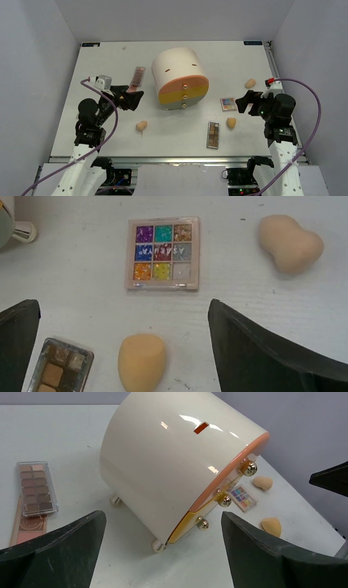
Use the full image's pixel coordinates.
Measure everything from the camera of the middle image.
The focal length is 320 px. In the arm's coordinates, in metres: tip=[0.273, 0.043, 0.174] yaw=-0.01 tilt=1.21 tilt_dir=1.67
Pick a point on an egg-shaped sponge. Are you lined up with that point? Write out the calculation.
Egg-shaped sponge: pixel (142, 364)
Where the gripper would land if lowered vertically: (178, 340)
Gap right in the picture: about -0.025 m
Gap up in the picture: about -0.022 m
Picture right, in the arm's axes = (cos(yaw), sin(yaw)) = (cos(-0.01), sin(-0.01)) = (1.000, -0.010)
Picture up, in the arm's axes = (-sin(yaw), cos(yaw)) = (0.010, 1.000)
Move = gap right * picture right + gap up * picture up = -0.025 * (1.000, -0.010) + (-0.022) * (0.010, 1.000) = (-0.025, -0.022) m
Goal = tip + move = (0.273, 0.043) + (-0.025, -0.022) = (0.248, 0.021) m
Distance to move = sqrt((-0.025)^2 + (-0.022)^2) = 0.033 m
Lined up (within 0.02 m)? 0.033 >= 0.02, so no
